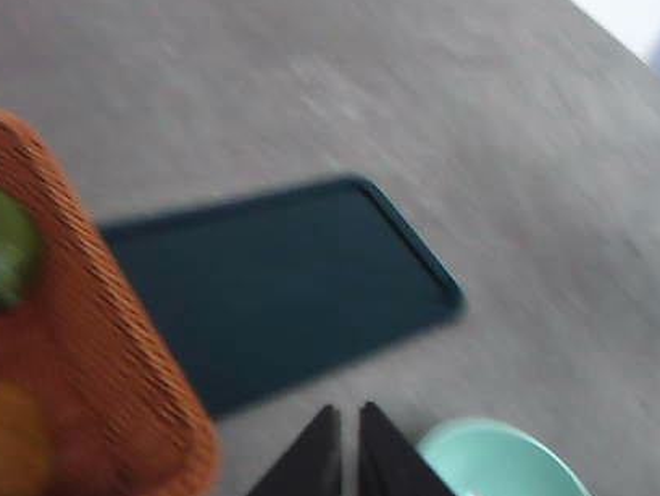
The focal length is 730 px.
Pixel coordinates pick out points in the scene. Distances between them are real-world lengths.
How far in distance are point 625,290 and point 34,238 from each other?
500mm

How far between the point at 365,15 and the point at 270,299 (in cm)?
46.3

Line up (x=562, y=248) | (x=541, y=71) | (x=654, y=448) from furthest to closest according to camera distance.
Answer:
(x=541, y=71) → (x=562, y=248) → (x=654, y=448)

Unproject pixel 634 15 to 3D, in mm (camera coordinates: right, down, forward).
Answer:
(600, -457, 1432)

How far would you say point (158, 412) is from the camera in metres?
0.37

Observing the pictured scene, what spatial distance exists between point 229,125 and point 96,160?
127 millimetres

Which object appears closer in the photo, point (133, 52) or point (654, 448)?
point (654, 448)

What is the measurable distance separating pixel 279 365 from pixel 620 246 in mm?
396

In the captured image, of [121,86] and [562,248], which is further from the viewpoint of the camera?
[562,248]

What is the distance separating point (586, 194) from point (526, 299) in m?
0.20

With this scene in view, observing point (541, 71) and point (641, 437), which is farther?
point (541, 71)

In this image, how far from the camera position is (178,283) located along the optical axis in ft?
1.63

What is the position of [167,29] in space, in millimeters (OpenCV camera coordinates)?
(-154, -206, 700)

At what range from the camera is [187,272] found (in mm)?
506

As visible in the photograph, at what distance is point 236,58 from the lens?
0.71 m

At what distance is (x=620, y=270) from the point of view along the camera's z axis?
0.68 metres

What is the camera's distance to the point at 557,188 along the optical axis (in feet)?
2.42

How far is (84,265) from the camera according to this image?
1.354ft

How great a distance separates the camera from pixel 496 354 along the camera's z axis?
1.819ft

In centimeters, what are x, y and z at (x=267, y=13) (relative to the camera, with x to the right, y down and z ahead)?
(-6.7, -24.9, 78.2)

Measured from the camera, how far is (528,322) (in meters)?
0.59

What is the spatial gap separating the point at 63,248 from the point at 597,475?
15.11 inches

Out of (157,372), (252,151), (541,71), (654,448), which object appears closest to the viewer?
(157,372)
